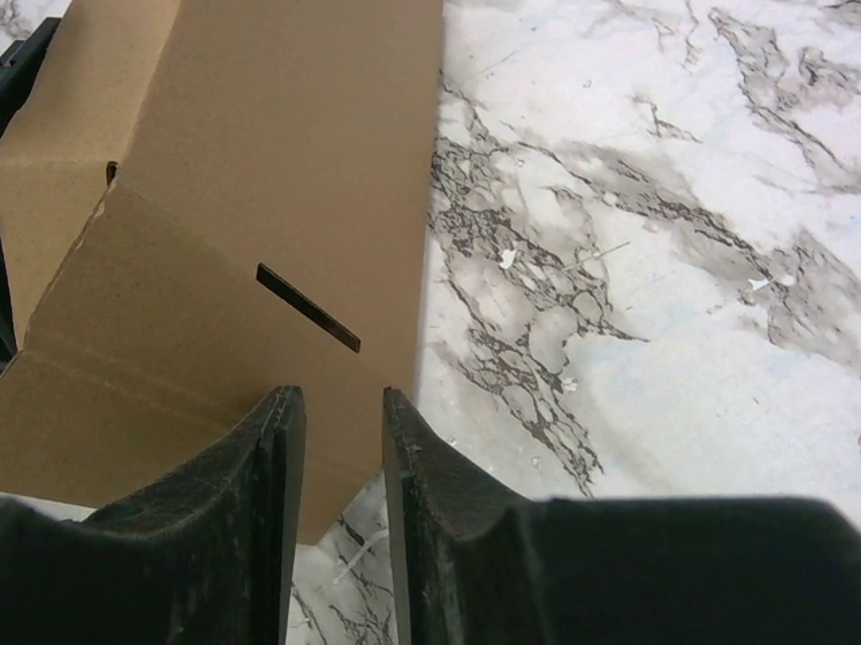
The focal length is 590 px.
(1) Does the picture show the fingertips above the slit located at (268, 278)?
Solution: no
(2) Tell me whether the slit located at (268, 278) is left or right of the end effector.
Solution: left
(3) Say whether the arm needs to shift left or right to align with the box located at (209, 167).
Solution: left
